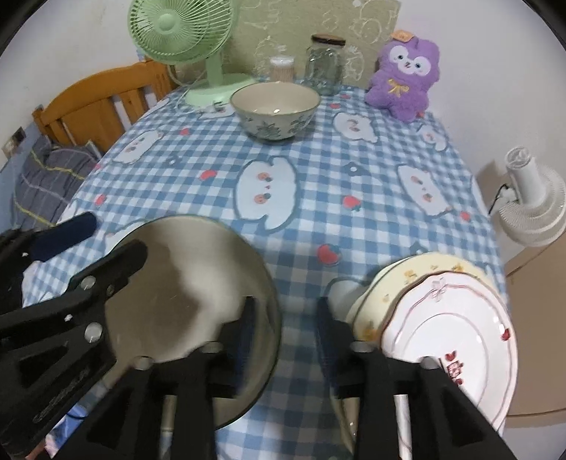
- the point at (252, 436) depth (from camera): 12.8 cm
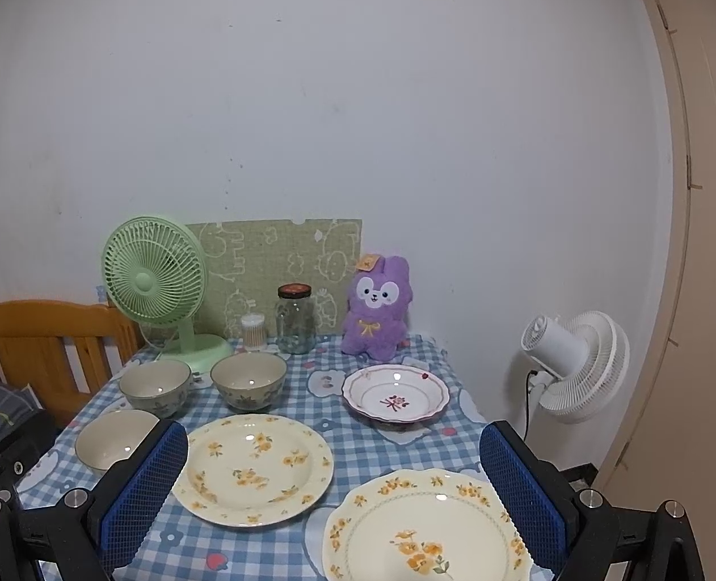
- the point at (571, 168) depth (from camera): 77.5 cm
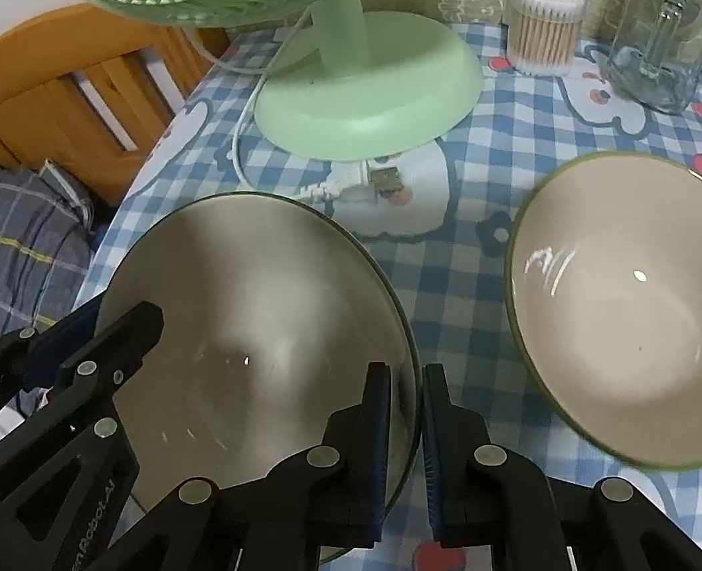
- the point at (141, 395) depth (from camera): 14.4 cm
